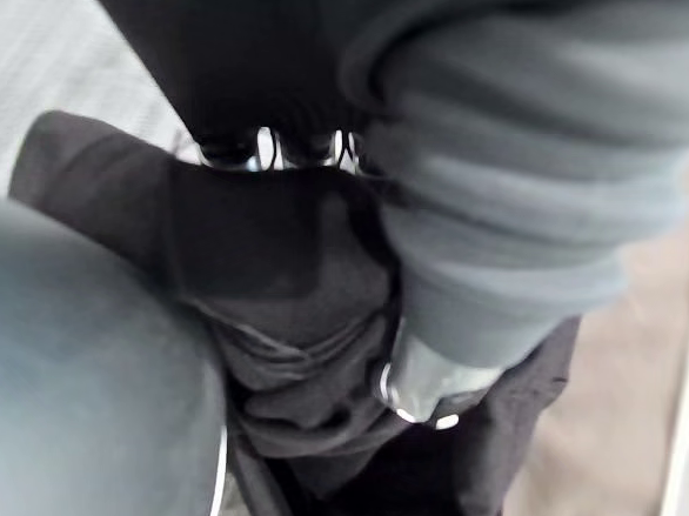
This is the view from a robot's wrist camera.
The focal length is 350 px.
(1) How far is the surface at 376,185 located from the surface at 318,72? Give it in millimeters. Number only.
Solution: 36
(2) How far is the surface at 121,227 located from the surface at 24,458? Give it in millimeters. Number only.
Solution: 66
(3) How far is the surface at 21,326 located from the surface at 548,232? Give it in millimeters. Number only.
Solution: 125
(4) Please tell me the depth of the surface at 21,326 as seen from the camera. Give it in millimeters. Number only.
Solution: 91
(5) what depth is the surface at 24,458 at
Give it in millimeters. Number only.
Solution: 80
(6) is the surface at 548,232 nearer to camera compared to the surface at 206,435
(yes/no)
Solution: Yes
